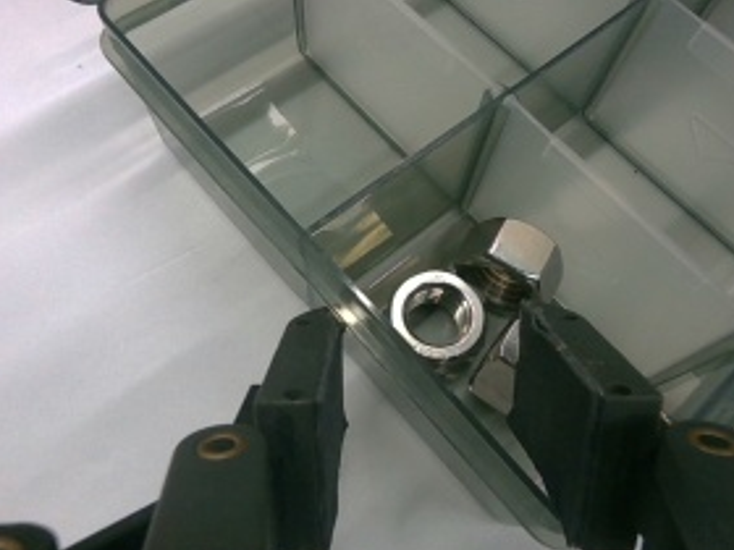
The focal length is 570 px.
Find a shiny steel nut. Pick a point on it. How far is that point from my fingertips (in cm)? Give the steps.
Where the fingertips would meet: pixel (437, 344), depth: about 11.2 cm
Shiny steel nut: pixel (509, 257), depth: about 10.7 cm
Forward = object depth - fingertip depth = 10.7 - 11.2 = -0.5 cm
Right of the fingertips: about 1.3 cm
Down from the fingertips: about -1.7 cm
Total distance = sqrt(forward^2 + right^2 + down^2) = sqrt((-0.5)^2 + 1.3^2 + (-1.7)^2) = 2.2 cm
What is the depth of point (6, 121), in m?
0.146
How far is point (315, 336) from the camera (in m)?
0.085
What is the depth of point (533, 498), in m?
0.074
